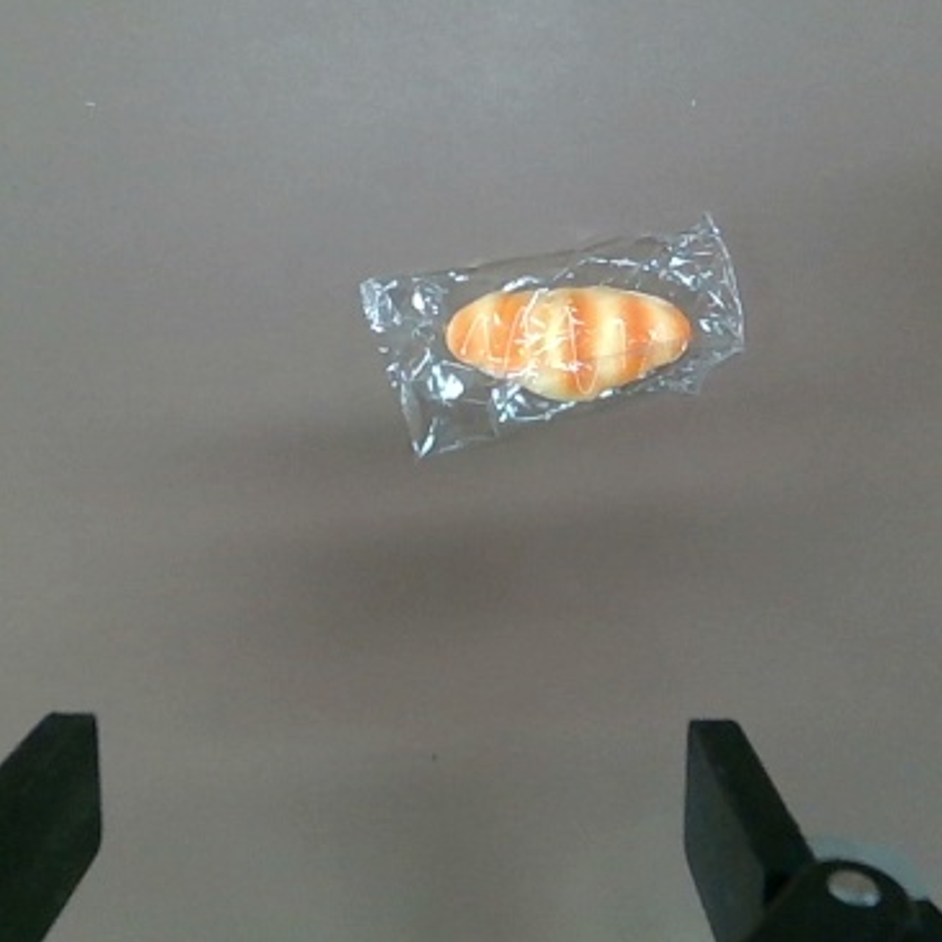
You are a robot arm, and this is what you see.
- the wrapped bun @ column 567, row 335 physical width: 6.1 cm
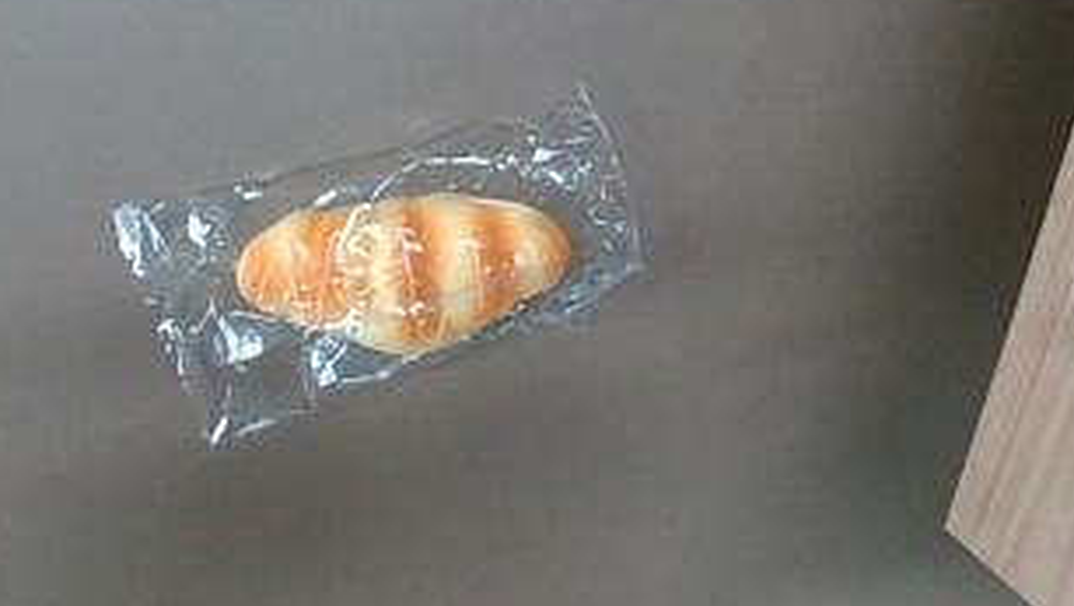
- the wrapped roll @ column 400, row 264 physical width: 6.2 cm
